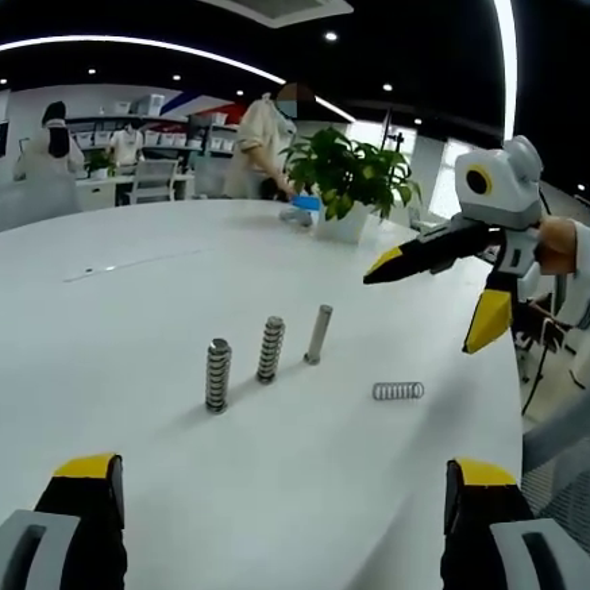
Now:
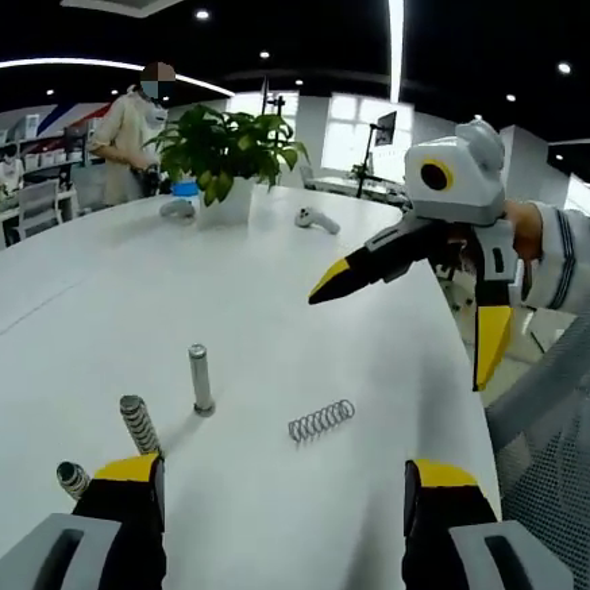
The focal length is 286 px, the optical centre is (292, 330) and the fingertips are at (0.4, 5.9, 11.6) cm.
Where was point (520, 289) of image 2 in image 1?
[552, 303]
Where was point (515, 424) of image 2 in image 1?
[545, 451]
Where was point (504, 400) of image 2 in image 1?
[540, 428]
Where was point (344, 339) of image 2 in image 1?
[426, 344]
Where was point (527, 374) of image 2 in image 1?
[560, 407]
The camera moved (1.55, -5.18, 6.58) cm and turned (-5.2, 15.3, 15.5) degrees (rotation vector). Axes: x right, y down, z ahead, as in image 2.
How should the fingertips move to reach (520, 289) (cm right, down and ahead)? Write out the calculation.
In image 1: (552, 303)
Lens distortion: too large to triangulate
Depth ~ 13.4 cm
Right of the camera ~ 14.2 cm
Down from the camera ~ -2.6 cm
From the fingertips = (right, down, depth) - fingertips = (14.2, -2.6, 13.4) - (0.4, 5.9, 11.6) = (13.8, -8.5, 1.8) cm
If I closed now, would that point be between the fingertips? no
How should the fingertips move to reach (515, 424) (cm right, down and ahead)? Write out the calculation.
In image 1: (545, 451)
Lens distortion: too large to triangulate
Depth ~ 19.8 cm
Right of the camera ~ 21.1 cm
Down from the camera ~ 8.8 cm
From the fingertips = (right, down, depth) - fingertips = (21.1, 8.8, 19.8) - (0.4, 5.9, 11.6) = (20.7, 2.9, 8.2) cm
If I closed now, would that point be between the fingertips? no
